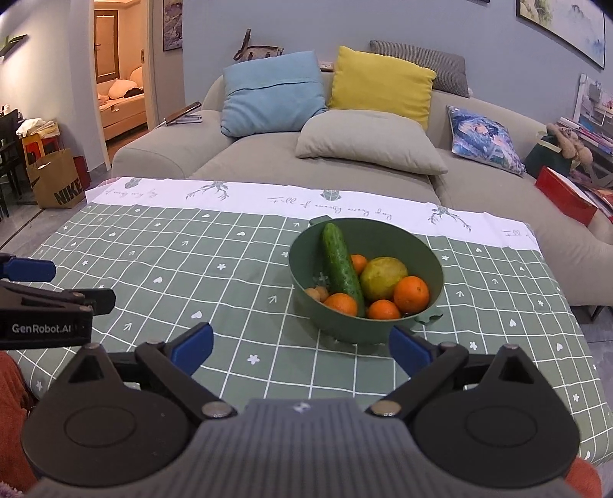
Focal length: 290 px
Question: Which one is deeper in the image, the yellow-green fruit at column 383, row 278 or the green checked tablecloth at column 215, row 284?
Answer: the green checked tablecloth

Question: Depth of the cucumber at column 341, row 264 from the viewer? (Unit: millimetres)
Answer: Roughly 372 mm.

Question: So how far away from us is point column 324, row 159 in this picture? (Unit: millimetres)
Answer: Point column 324, row 159 sits about 812 mm away.

Question: Checking: how far is the green bowl at column 429, row 264 from my camera right now? (Unit: millimetres)
Answer: I'd estimate 363 mm.

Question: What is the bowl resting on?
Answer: A green checked tablecloth with a white border

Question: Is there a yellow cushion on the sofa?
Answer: Yes, there is a yellow cushion on the sofa.

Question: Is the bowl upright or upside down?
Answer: Upright

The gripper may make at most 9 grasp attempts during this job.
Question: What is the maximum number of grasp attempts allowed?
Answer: 9 attempts

